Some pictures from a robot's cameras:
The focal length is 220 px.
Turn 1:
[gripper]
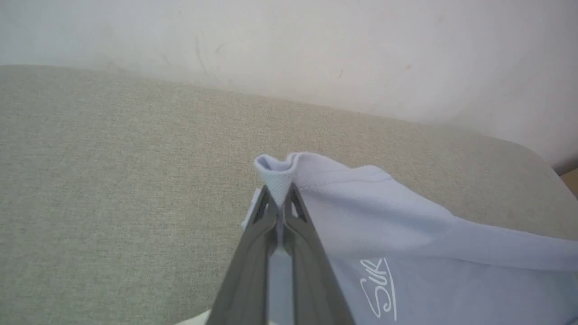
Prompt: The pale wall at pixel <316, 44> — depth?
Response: Roughly 39.6 cm.

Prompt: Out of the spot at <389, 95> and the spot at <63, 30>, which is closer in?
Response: The spot at <63, 30>.

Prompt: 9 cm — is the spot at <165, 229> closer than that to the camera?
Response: No

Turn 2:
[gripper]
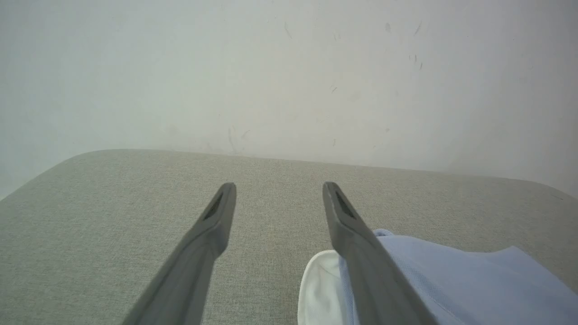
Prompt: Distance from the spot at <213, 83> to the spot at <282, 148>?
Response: About 23.2 cm, straight-line.

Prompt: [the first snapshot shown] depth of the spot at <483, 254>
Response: Depth: 22.6 cm.

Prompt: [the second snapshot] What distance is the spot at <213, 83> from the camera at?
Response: 51.2 cm from the camera.

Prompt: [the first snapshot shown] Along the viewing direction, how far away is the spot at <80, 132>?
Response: It's roughly 22.6 cm from the lens.

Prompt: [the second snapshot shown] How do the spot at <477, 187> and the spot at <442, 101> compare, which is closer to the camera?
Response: Looks like the spot at <477, 187>.

